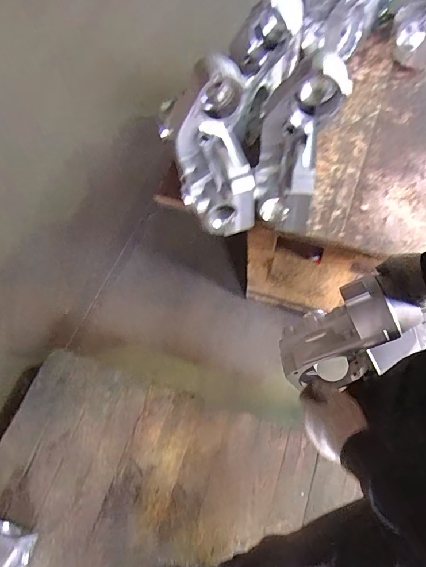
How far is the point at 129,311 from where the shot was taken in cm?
163.8

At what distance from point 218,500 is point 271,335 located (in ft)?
2.104

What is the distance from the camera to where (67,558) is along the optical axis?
1019 mm

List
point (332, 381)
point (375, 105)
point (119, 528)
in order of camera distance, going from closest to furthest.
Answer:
point (332, 381) → point (119, 528) → point (375, 105)

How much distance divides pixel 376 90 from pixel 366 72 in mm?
120

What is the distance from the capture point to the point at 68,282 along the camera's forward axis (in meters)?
1.871

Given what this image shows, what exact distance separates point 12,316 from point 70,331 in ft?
0.920

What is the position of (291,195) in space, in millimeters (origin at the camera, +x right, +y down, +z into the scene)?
(193, -207, 939)

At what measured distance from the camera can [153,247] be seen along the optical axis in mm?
1728

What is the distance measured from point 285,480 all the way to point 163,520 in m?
0.394

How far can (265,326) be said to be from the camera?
1484 mm

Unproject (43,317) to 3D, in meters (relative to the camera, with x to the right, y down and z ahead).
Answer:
(-0.833, 0.185, 1.809)

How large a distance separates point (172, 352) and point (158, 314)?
0.760 feet

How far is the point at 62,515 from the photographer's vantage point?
109.0 centimetres

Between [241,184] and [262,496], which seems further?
[262,496]

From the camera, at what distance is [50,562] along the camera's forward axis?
1.015 m

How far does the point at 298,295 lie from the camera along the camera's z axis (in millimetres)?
1402

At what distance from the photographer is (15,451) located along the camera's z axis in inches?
50.08

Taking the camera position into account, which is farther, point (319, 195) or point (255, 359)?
point (255, 359)

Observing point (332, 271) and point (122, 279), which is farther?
point (122, 279)

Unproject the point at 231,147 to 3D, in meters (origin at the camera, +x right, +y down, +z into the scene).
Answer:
(0.053, -0.371, 1.101)

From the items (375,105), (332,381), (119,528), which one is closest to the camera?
(332,381)

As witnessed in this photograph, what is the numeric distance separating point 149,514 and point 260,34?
1.465 meters
